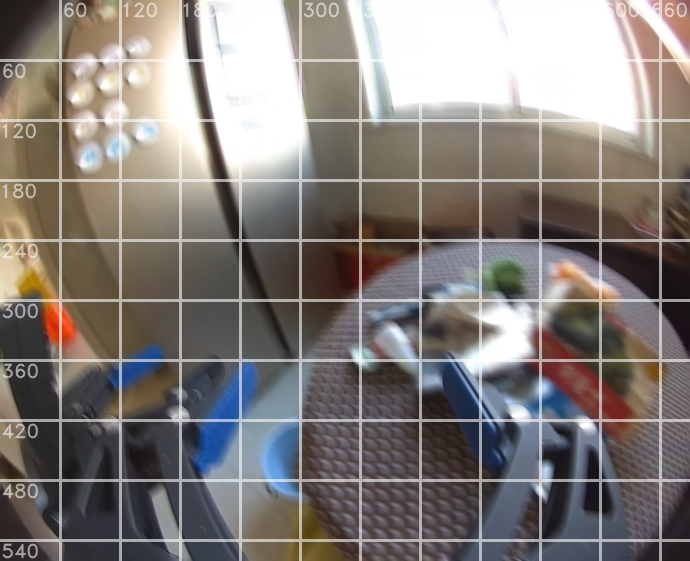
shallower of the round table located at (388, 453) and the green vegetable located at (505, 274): round table
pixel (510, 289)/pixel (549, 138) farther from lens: pixel (549, 138)
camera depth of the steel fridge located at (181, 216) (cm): 65.8
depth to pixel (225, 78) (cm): 60.5
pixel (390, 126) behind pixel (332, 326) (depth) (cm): 79.2
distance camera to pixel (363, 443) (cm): 20.1
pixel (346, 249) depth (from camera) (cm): 138.7
